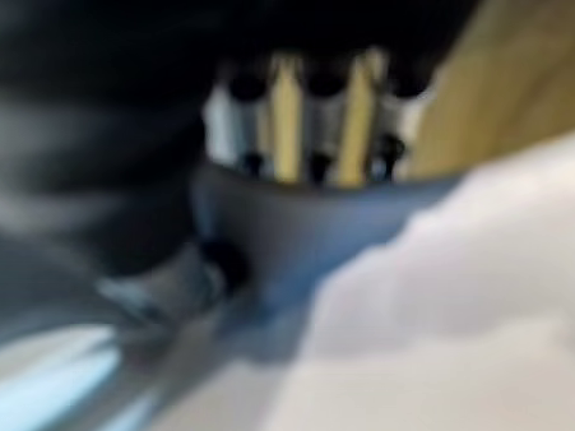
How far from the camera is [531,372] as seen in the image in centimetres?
9.2

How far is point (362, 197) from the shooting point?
0.340 ft

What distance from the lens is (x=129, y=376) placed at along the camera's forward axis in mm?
106

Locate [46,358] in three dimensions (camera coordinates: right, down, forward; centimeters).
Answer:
(-6.8, 4.1, 11.4)

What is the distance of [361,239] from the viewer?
0.364ft

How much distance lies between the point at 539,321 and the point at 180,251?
0.292 ft

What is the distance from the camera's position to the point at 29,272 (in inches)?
3.83

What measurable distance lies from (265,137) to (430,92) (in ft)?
0.150

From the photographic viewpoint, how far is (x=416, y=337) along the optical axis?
0.332 ft

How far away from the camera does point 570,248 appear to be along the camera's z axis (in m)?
0.108

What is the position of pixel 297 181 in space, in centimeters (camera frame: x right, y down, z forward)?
(0.3, -0.9, 10.3)

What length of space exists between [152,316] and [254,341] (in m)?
0.028

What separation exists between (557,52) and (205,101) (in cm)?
20.0

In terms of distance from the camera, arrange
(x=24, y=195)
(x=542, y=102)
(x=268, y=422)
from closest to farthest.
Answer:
1. (x=24, y=195)
2. (x=268, y=422)
3. (x=542, y=102)

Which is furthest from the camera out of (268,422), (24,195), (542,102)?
(542,102)

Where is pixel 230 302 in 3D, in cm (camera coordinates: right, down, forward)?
(-1.6, 2.5, 11.4)

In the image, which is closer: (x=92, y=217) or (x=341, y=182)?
(x=92, y=217)

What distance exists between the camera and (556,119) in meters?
0.201

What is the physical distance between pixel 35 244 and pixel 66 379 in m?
0.051

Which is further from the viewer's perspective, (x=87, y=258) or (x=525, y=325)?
(x=525, y=325)

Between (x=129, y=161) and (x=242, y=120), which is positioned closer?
(x=129, y=161)

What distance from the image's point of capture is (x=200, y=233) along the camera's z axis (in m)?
0.095

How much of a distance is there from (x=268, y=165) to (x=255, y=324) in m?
0.048
